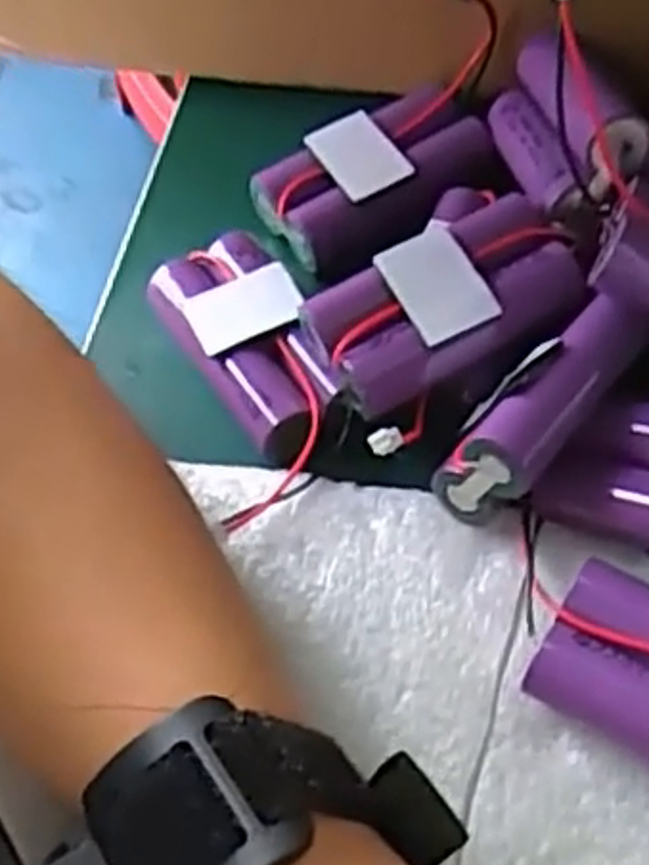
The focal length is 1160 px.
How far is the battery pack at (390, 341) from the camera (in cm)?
29.8
